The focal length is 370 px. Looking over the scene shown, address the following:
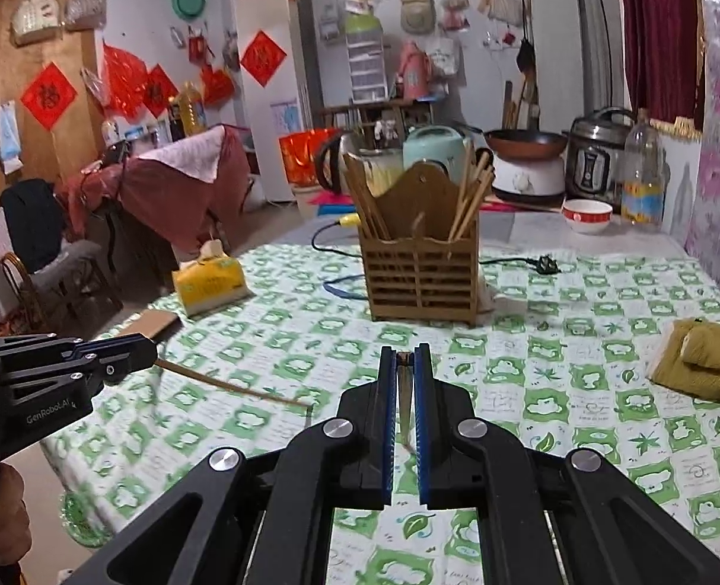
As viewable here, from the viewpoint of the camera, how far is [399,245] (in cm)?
43.7

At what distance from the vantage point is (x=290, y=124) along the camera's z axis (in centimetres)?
244.7

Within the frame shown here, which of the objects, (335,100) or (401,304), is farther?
(335,100)

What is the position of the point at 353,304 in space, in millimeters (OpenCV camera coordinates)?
(-9, 18, 544)

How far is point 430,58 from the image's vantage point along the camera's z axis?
1997 millimetres

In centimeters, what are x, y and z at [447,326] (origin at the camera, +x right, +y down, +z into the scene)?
(11.1, 4.5, 45.8)

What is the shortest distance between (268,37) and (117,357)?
2.736 m

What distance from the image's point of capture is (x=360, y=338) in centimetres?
46.1

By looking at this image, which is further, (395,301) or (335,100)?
(335,100)

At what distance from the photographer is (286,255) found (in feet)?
2.602

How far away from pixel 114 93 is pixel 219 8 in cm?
132.9

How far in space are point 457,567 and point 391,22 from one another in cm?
278.7

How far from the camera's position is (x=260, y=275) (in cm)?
69.9

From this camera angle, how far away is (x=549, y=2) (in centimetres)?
145.7

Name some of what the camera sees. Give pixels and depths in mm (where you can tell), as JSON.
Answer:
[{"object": "thin shaft", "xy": [233, 387]}, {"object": "green-checked tabletop", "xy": [584, 407], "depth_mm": 284}]

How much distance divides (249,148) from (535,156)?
2.621 metres

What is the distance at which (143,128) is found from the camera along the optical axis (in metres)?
1.768
